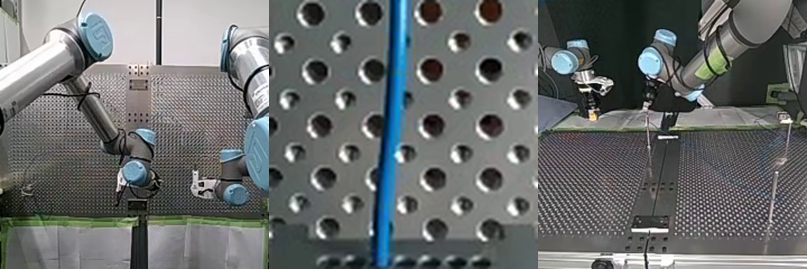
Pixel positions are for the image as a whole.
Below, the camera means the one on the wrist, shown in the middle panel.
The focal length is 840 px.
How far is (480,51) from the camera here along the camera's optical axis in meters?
0.28

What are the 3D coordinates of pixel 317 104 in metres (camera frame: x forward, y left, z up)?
(0.297, 0.030, 0.010)

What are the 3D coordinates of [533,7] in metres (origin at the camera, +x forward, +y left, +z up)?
(0.278, -0.043, 0.042)

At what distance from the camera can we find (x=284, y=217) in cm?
31.4

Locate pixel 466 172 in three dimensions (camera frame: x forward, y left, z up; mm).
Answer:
(300, -22, -13)

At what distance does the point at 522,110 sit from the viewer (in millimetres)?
290

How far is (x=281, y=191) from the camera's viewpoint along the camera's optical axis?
0.31 m

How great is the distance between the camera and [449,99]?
11.46 inches

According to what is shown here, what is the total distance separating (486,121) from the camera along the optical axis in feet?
0.98

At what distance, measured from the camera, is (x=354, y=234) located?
0.31 metres

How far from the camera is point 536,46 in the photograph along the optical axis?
282 millimetres

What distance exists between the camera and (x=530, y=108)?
0.29m
